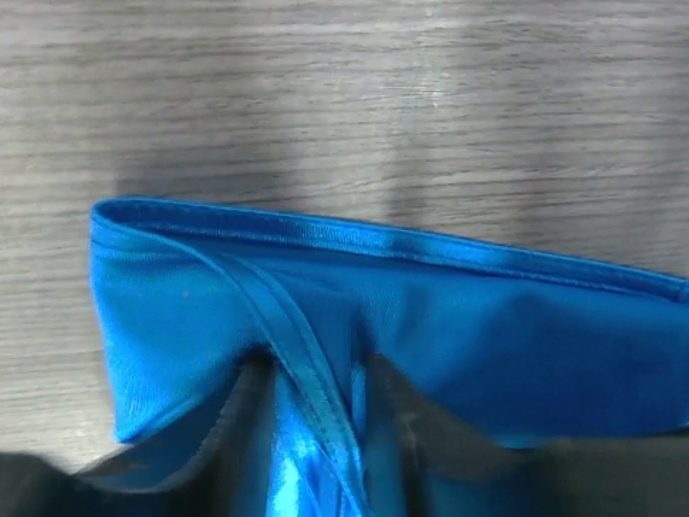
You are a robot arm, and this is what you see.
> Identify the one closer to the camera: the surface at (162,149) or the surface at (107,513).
the surface at (107,513)
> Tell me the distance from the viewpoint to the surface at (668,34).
around 0.133 metres
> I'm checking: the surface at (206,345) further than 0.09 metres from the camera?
yes
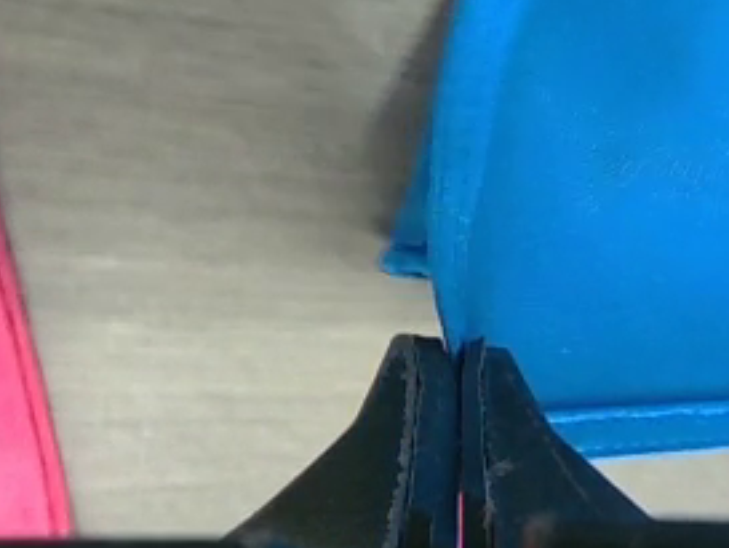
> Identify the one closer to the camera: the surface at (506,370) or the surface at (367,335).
the surface at (506,370)
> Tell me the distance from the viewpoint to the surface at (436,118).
around 0.141 metres
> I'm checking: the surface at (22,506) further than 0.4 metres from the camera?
no
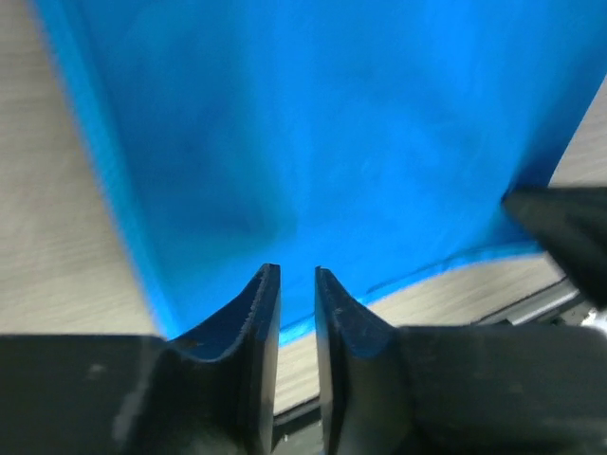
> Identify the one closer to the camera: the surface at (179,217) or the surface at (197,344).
the surface at (197,344)
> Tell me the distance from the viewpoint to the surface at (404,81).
around 0.154 metres
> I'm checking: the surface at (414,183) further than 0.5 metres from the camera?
no
